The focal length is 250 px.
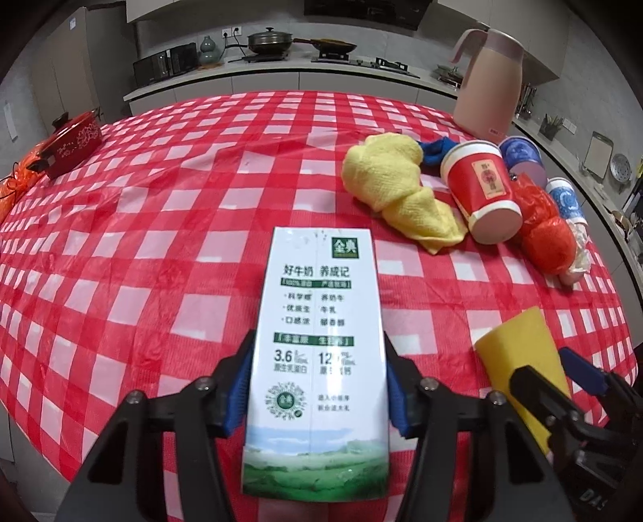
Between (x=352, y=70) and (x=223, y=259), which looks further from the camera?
(x=352, y=70)

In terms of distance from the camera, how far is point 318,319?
9.9 centimetres

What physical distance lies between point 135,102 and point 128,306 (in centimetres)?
200.6

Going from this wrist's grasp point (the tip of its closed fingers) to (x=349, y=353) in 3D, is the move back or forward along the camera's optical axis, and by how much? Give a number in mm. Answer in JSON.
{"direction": "back", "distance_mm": 40}

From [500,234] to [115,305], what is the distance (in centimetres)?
31.0

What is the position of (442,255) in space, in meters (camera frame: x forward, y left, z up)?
(0.170, -0.099, 0.013)

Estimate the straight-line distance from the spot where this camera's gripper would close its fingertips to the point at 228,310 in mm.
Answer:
52

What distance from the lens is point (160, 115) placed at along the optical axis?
0.373 metres

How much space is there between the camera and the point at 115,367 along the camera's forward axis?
10.8 centimetres

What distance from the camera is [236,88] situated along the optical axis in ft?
3.886

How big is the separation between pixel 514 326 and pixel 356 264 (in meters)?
0.110

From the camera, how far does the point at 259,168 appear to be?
0.223 metres

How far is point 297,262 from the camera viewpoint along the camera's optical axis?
11.5cm

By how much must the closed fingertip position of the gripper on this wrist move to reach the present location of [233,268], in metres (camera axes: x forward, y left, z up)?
(0.025, 0.053, 0.038)

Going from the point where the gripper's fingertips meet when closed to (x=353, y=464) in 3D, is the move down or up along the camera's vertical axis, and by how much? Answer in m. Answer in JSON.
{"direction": "down", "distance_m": 0.033}

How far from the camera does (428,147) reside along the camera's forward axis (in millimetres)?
221

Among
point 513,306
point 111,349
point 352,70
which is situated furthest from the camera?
point 352,70

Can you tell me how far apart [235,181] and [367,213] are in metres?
0.124

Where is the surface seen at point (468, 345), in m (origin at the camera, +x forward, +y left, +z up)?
(0.129, -0.099, -0.046)

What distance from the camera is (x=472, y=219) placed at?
163 millimetres

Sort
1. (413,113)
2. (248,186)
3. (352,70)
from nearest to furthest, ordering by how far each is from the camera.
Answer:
(248,186), (413,113), (352,70)

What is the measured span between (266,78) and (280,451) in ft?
5.550

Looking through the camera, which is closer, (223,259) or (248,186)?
(223,259)

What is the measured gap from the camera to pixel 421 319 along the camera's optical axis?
0.457 feet

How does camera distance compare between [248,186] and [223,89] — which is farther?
[223,89]

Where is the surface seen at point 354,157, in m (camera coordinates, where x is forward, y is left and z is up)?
(0.162, -0.029, 0.084)

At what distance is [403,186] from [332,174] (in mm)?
87
